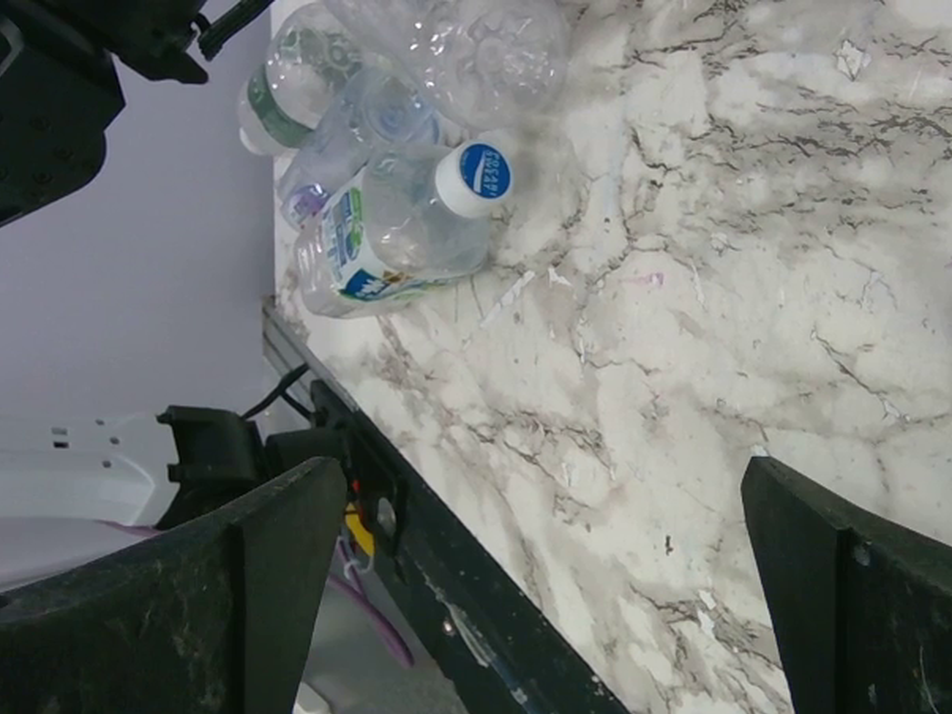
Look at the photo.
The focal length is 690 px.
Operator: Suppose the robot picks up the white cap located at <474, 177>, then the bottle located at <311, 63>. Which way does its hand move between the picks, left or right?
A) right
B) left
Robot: B)
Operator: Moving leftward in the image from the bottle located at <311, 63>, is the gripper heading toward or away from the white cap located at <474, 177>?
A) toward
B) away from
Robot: B)
